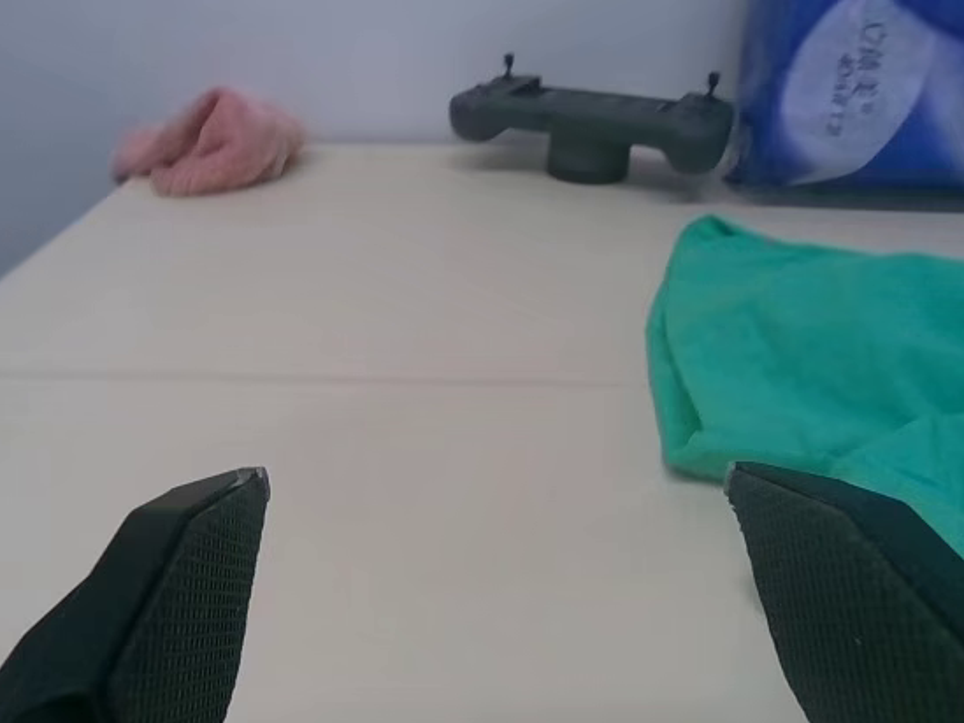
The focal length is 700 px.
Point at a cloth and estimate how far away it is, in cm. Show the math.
Pixel: (230, 141)
Endpoints: (115, 157), (299, 126)
Span in the image = √((299 - 115)² + (157 - 126)²) = 187 px
Physical span ≈ 14.8 cm
Distance from the camera = focal length · physical span / span in the image = 700 · 14.8 / 187 = 55.4 cm
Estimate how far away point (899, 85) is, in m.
0.439
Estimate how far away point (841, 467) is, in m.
0.209
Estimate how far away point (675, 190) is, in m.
0.518
